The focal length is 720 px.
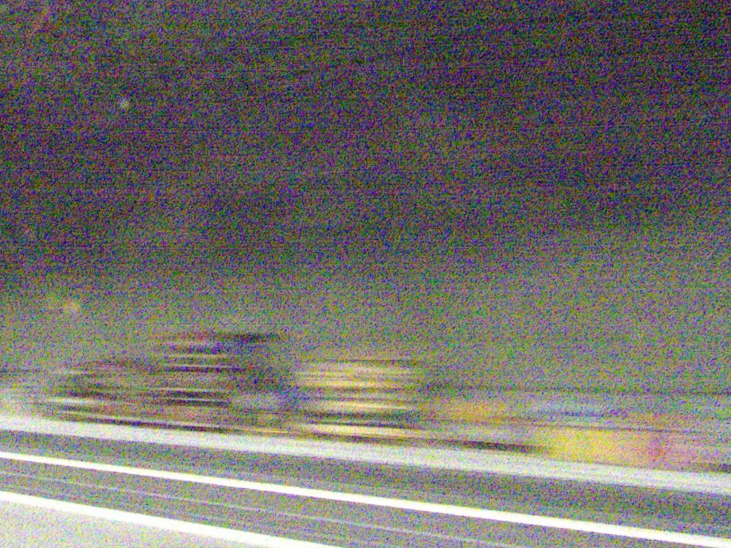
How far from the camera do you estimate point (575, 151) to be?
379 inches

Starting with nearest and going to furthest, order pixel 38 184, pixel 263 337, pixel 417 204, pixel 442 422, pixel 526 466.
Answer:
1. pixel 526 466
2. pixel 442 422
3. pixel 417 204
4. pixel 263 337
5. pixel 38 184

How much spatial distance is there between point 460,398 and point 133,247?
643 cm

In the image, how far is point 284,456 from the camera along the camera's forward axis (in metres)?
8.84

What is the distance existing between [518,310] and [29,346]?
384 inches

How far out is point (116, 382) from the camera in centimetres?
1098

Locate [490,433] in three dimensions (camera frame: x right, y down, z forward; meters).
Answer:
(1.50, 1.88, 8.97)

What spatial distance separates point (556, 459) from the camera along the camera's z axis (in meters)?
8.62

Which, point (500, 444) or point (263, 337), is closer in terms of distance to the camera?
point (500, 444)

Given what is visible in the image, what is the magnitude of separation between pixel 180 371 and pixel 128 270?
3194mm

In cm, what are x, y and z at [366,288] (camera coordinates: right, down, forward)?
(-1, 23, 1109)

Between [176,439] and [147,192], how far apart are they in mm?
4355

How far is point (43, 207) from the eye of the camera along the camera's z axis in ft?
43.2

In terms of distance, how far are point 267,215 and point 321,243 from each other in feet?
3.31

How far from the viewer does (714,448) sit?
796 cm

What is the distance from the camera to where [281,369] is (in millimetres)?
11463

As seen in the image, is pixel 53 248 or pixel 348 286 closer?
pixel 348 286

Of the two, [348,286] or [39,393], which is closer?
[348,286]

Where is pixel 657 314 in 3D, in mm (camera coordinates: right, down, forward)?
(3560, 506, 9596)

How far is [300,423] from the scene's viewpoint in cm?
1020

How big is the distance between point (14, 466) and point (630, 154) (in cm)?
816

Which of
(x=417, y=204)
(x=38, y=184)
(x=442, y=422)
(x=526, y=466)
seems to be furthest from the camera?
(x=38, y=184)

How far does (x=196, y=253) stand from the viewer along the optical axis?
12177 millimetres
